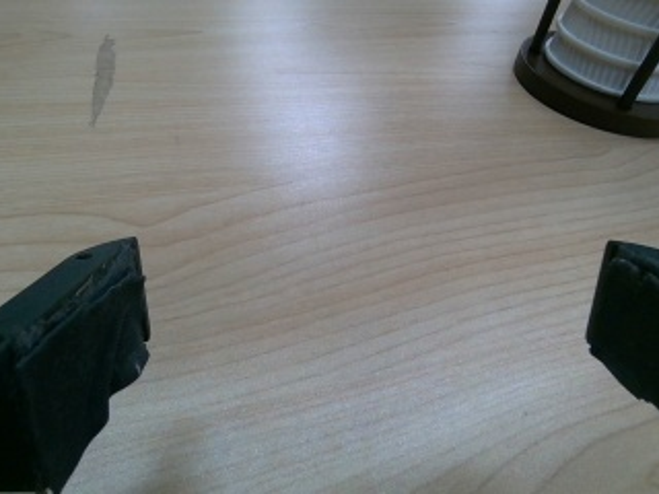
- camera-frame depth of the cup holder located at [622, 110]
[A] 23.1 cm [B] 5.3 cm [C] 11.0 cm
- [A] 23.1 cm
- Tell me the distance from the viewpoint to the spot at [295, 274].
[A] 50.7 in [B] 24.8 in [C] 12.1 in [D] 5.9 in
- [D] 5.9 in
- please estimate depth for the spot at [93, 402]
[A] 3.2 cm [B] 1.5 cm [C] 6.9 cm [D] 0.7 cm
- [C] 6.9 cm
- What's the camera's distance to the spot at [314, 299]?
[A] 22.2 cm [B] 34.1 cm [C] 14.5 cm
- [C] 14.5 cm
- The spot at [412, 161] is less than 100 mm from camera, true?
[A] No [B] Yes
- [A] No
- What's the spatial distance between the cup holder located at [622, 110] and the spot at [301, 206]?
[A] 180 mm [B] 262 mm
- [A] 180 mm
